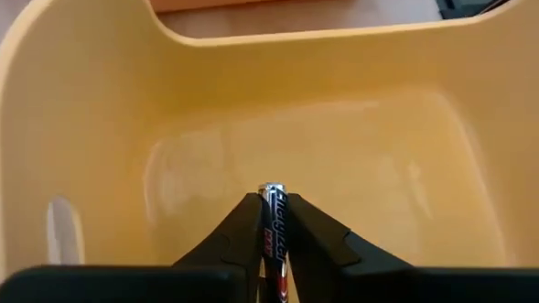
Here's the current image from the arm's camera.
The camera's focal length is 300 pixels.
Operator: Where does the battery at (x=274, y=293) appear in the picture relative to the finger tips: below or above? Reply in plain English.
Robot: In the picture, the battery at (x=274, y=293) is below the finger tips.
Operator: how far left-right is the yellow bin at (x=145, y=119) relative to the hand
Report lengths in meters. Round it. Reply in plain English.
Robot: Measured sideways from the fingers, the position of the yellow bin at (x=145, y=119) is 0.05m left.
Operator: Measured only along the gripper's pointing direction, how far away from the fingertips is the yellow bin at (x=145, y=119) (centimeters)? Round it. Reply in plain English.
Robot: Only counting the approach direction, the yellow bin at (x=145, y=119) is forward of the fingertip plane by 3cm.
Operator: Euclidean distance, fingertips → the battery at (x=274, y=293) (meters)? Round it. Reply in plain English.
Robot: The distance separating the battery at (x=274, y=293) from the fingertips is 0.03m.
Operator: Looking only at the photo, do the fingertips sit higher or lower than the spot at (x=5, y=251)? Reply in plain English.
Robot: The fingertips are higher in the photo.
